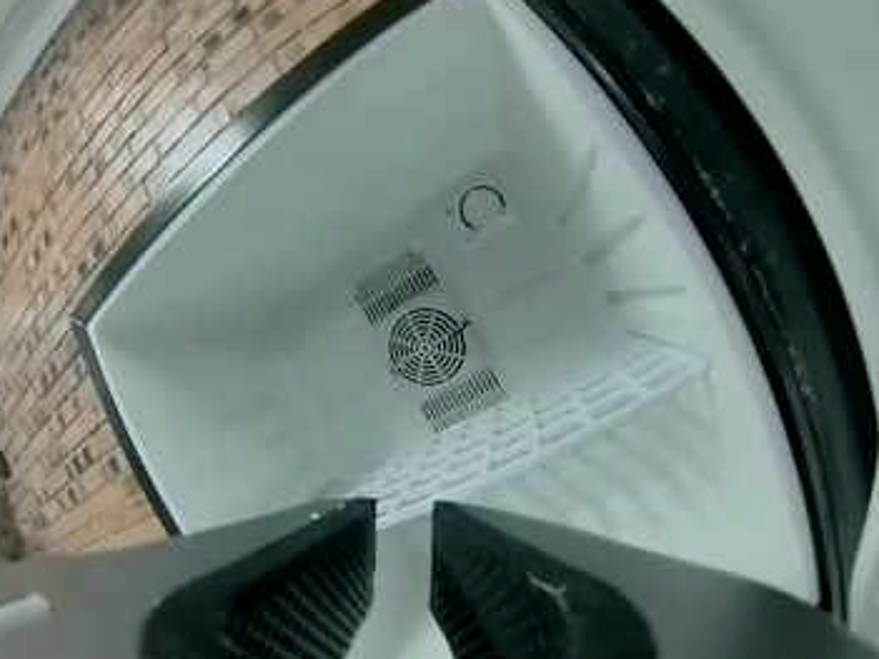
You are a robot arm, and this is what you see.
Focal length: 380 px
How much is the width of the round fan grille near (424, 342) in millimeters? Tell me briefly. The span of the round fan grille near (424, 342) from edge to edge is 79 mm.
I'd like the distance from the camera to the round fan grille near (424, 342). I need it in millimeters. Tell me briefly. The distance from the camera to the round fan grille near (424, 342) is 386 mm.
